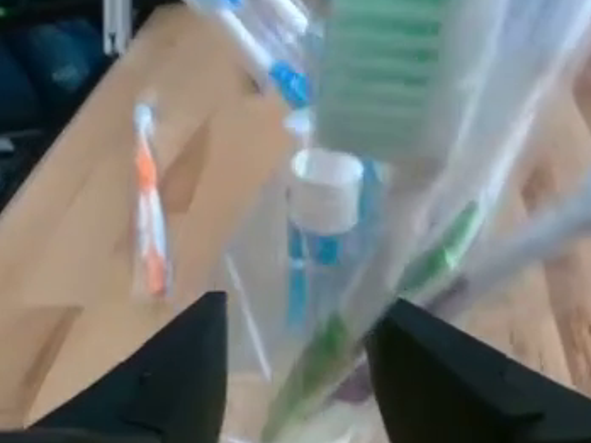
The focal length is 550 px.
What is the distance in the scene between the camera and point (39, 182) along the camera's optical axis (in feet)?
1.215

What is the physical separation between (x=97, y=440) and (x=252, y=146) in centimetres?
33.3

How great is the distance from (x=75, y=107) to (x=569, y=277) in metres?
0.384

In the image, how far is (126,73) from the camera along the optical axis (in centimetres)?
48.1

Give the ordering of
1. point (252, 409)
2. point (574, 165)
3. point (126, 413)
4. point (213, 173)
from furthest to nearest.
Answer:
1. point (213, 173)
2. point (574, 165)
3. point (252, 409)
4. point (126, 413)

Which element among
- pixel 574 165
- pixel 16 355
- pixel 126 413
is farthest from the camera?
pixel 574 165

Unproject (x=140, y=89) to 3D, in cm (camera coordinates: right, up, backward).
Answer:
(-13.2, 11.2, -45.3)

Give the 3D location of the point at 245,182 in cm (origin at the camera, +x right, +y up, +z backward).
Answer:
(-3.1, 2.4, -33.5)

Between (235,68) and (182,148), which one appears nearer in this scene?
(182,148)

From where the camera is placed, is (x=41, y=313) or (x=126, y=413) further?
(x=41, y=313)

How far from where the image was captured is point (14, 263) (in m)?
0.310

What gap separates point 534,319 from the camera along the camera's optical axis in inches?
9.22

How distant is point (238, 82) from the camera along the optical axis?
435mm

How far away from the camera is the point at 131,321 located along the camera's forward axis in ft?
0.868

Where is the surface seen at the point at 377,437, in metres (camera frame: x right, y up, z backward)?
(0.030, -0.079, -0.206)

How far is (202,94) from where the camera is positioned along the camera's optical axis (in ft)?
1.403

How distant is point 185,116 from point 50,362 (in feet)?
0.707

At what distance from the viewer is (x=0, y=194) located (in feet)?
1.204

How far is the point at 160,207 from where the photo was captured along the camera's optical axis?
326mm

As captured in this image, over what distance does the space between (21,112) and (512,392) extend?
1263 mm

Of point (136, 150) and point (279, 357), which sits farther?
point (136, 150)

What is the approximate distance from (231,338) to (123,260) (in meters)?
0.089

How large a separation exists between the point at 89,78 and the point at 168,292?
30.0cm
